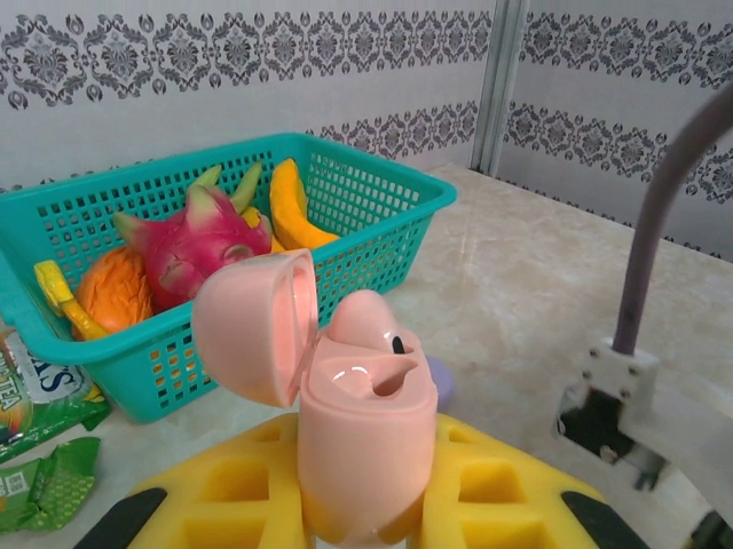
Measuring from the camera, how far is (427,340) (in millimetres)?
399

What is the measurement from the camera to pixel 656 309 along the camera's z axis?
0.446 m

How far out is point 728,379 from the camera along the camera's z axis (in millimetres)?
367

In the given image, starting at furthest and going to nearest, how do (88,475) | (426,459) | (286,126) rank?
(286,126) → (88,475) → (426,459)

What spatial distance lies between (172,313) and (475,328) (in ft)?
0.880

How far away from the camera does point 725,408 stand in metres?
0.340

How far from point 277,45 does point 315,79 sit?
0.213ft

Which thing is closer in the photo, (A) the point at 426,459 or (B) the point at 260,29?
(A) the point at 426,459

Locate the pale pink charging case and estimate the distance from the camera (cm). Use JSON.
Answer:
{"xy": [364, 439], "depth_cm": 5.8}

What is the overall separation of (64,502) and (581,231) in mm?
596

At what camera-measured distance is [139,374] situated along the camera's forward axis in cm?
26.9

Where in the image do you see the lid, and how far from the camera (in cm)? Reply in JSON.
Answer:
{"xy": [254, 326], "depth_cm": 6.5}

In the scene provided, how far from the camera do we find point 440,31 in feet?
2.134

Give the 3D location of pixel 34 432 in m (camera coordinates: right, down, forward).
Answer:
(-0.212, 0.101, 0.291)

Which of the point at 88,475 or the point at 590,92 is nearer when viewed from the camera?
the point at 88,475

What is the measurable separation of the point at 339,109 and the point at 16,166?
14.44 inches

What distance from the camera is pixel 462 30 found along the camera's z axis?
0.678 metres

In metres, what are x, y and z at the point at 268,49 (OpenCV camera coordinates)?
(-0.101, -0.257, 0.502)

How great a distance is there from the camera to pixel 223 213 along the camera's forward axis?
0.364 meters
